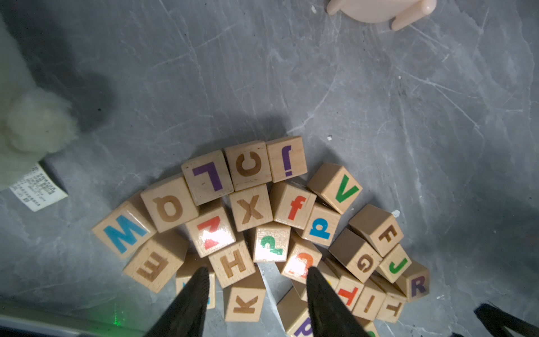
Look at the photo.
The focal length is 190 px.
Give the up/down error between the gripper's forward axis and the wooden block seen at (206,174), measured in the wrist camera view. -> 2.6 cm up
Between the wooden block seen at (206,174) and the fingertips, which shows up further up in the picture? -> the wooden block seen at (206,174)
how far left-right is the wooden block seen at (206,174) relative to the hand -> 3.8 cm left
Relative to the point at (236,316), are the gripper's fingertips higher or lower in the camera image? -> higher
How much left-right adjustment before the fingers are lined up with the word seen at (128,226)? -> 8.8 cm left
